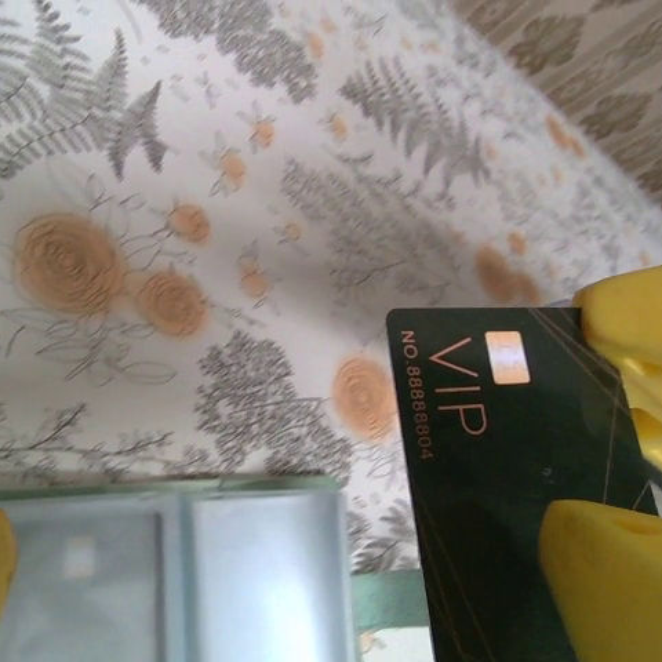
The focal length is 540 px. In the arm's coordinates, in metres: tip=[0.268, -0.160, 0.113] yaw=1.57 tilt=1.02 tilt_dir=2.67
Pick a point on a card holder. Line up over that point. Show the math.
Card holder: pixel (179, 579)
Where the gripper would land: (98, 543)
Offset right in the picture ≈ 0.029 m
Offset up in the picture ≈ -0.010 m
Picture right, in the arm's axes = (cos(yaw), sin(yaw)) = (cos(1.57), sin(1.57)) = (0.001, 1.000)
Picture up, in the arm's axes = (-sin(yaw), cos(yaw)) = (-1.000, 0.001)
Move = offset right × picture right + offset up × picture up = 0.029 × (0.001, 1.000) + (-0.010) × (-1.000, 0.001) = (0.010, 0.029) m
Goal = tip + move = (0.268, -0.160) + (0.010, 0.029) = (0.278, -0.131) m
Distance to move = √(0.010² + 0.029²) = 0.031 m
Lined up to begin with (within 0.02 m)? 0.031 ≥ 0.02, so no
